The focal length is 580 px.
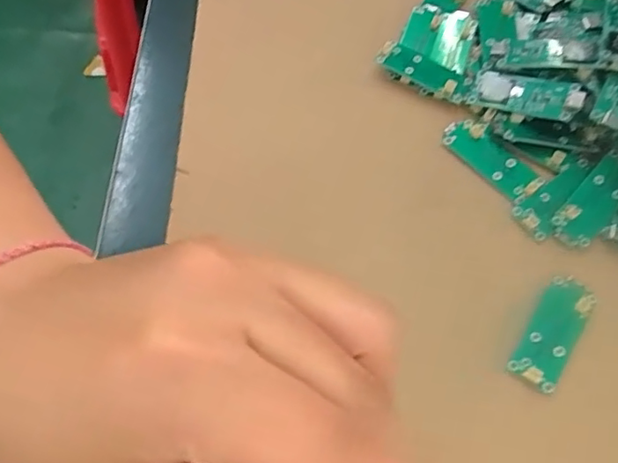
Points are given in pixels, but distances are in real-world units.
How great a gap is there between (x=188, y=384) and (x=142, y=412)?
1.0 centimetres

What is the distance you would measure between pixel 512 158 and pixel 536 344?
3.45 inches

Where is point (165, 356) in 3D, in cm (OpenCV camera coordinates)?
(-2.6, 2.3, 10.8)

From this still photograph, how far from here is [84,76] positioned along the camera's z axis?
3.806ft

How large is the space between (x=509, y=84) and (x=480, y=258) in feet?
0.280

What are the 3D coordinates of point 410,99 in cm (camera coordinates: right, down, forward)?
(5.2, -6.8, 29.1)

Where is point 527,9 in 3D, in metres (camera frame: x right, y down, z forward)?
(0.117, -0.119, 0.300)

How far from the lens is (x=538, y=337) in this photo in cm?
23.4

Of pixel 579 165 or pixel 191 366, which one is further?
pixel 579 165

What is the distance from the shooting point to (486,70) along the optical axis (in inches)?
11.03

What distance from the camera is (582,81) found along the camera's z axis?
262 millimetres

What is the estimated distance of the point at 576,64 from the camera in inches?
10.30

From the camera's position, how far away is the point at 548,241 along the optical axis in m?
0.255

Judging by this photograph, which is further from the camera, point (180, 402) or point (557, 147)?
point (557, 147)

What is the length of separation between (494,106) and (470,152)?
26 millimetres

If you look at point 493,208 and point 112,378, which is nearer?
point 112,378

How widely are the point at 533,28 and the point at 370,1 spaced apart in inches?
3.53

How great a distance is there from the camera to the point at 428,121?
28.5cm

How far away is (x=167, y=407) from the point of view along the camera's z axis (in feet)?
0.357

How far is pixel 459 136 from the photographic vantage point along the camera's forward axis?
10.80 inches

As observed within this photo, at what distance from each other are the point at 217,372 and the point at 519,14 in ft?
0.860
